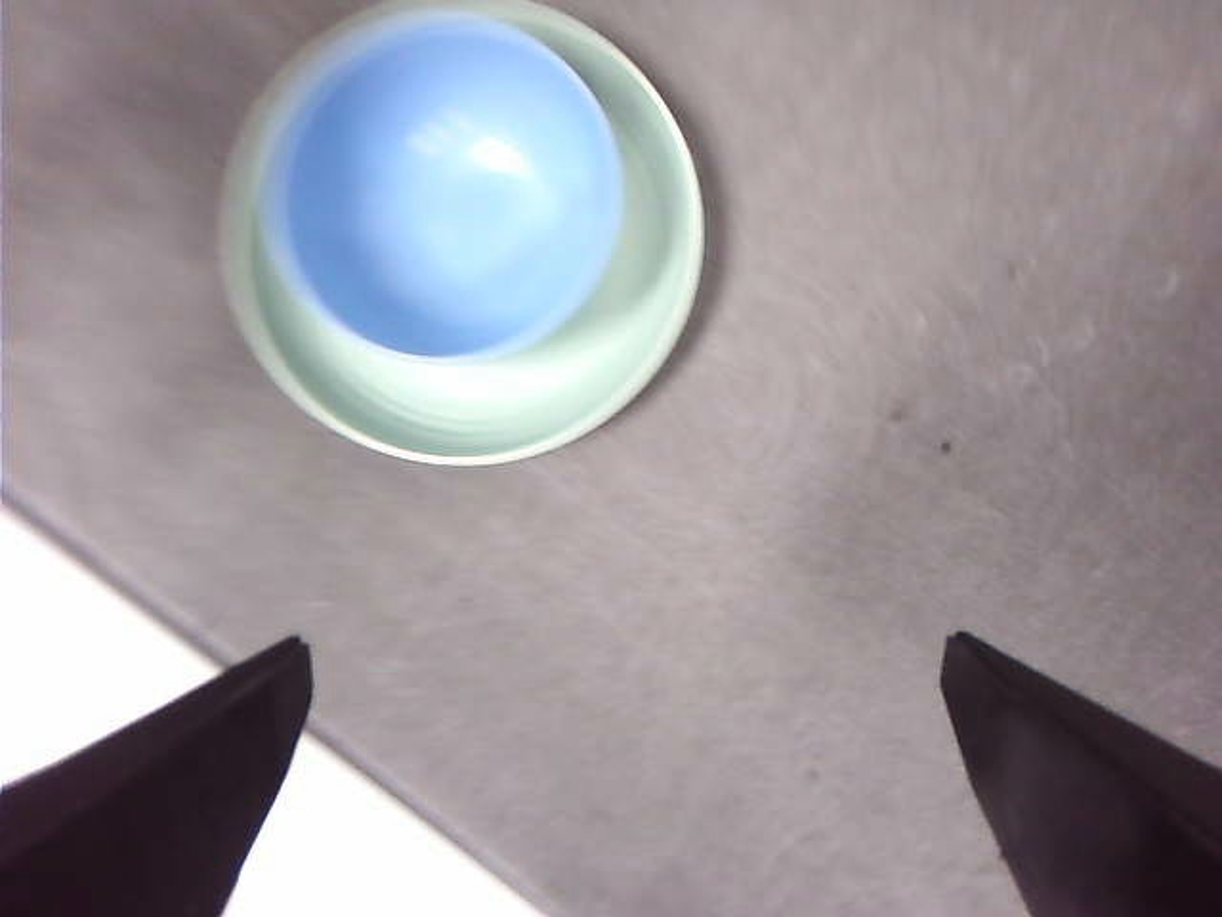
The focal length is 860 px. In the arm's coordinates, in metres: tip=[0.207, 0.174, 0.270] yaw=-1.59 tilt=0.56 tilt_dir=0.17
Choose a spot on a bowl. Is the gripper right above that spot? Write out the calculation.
Bowl: pixel (443, 190)
Going straight down, the gripper lands at: (691, 631)
Gap right in the image: about -0.110 m
Gap up in the image: about 0.192 m
Image right, in the arm's axes = (cos(yaw), sin(yaw)) = (cos(-1.59), sin(-1.59)) = (-0.019, -1.000)
Image up, in the arm's axes = (-sin(yaw), cos(yaw)) = (1.000, -0.019)
Move = gap right * image right + gap up * image up = -0.110 * (-0.019, -1.000) + 0.192 * (1.000, -0.019) = (0.194, 0.106) m
Goal = tip + move = (0.207, 0.174) + (0.194, 0.106) = (0.401, 0.280) m
Length of the move = sqrt(0.194^2 + 0.106^2) = 0.221 m
Lined up (within 0.02 m)? 0.221 >= 0.02, so no
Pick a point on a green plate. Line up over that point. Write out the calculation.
Green plate: pixel (516, 405)
Going straight down, the gripper lands at: (691, 631)
Gap right in the image: about -0.076 m
Gap up in the image: about 0.095 m
Image right, in the arm's axes = (cos(yaw), sin(yaw)) = (cos(-1.59), sin(-1.59)) = (-0.019, -1.000)
Image up, in the arm's axes = (-sin(yaw), cos(yaw)) = (1.000, -0.019)
Move = gap right * image right + gap up * image up = -0.076 * (-0.019, -1.000) + 0.095 * (1.000, -0.019) = (0.096, 0.074) m
Goal = tip + move = (0.207, 0.174) + (0.096, 0.074) = (0.303, 0.248) m
Length of the move = sqrt(0.096^2 + 0.074^2) = 0.121 m
Lined up before moving (within 0.02 m)? 0.121 >= 0.02, so no
